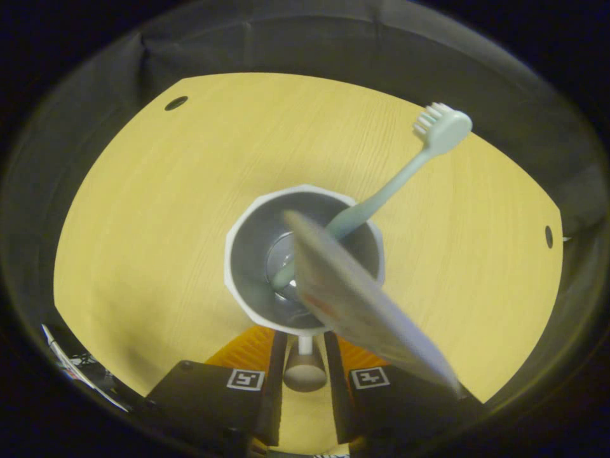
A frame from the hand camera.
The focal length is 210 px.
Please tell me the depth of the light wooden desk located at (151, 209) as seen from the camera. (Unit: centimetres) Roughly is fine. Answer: Looks like 20 centimetres.
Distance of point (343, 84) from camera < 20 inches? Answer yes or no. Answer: Yes.
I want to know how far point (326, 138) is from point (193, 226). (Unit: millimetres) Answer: 194 millimetres
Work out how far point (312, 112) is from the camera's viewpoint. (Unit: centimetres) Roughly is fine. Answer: The camera is 24 centimetres from point (312, 112).
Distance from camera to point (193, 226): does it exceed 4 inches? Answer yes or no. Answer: Yes.
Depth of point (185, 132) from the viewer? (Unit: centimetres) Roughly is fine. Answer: Somewhere near 24 centimetres.
